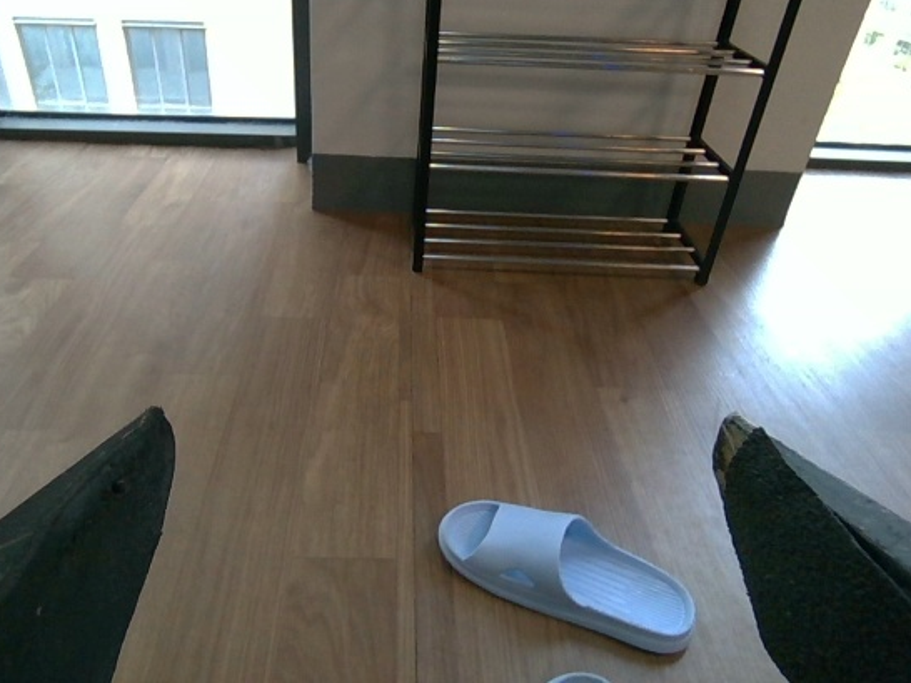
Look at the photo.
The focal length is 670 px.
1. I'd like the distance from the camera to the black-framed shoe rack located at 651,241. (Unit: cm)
Around 120.7 centimetres.
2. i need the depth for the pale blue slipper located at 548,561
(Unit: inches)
Around 23.1 inches.
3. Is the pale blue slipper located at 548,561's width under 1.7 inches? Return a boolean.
False
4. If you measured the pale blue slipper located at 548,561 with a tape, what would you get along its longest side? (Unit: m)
Around 0.233 metres.
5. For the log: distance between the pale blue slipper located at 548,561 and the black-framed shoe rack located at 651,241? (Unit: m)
Around 0.784 metres.
